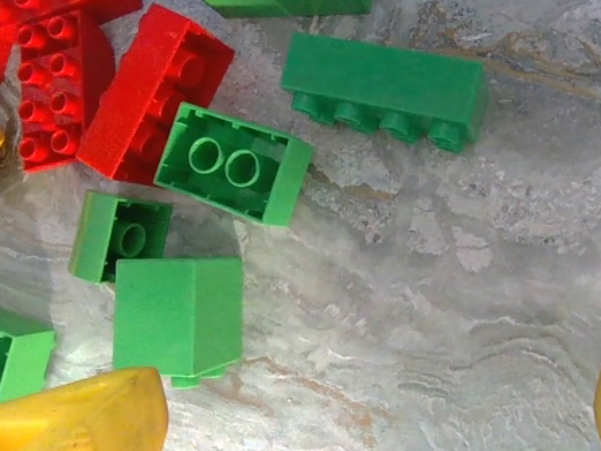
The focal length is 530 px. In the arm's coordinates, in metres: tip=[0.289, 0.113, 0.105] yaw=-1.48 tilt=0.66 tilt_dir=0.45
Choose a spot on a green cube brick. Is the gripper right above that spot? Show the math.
Green cube brick: at (179, 317)
Going straight down, the gripper lands at: (451, 337)
Error right in the image ≈ -0.085 m
Error up in the image ≈ 0.009 m
Image right, in the arm's axes = (cos(yaw), sin(yaw)) = (cos(-1.48), sin(-1.48)) = (0.091, -0.996)
Image up, in the arm's axes = (-sin(yaw), cos(yaw)) = (0.996, 0.091)
Move = error right × image right + error up × image up = -0.085 × (0.091, -0.996) + 0.009 × (0.996, 0.091) = (0.001, 0.085) m
Goal = tip + move = (0.289, 0.113) + (0.001, 0.085) = (0.290, 0.198) m
Distance to move = √(0.001² + 0.085²) = 0.085 m
Lined up (within 0.02 m)? 0.085 ≥ 0.02, so no
